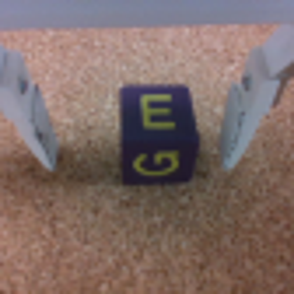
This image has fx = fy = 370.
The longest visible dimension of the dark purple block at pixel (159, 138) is 44 millimeters.
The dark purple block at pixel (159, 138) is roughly 30 millimeters across.
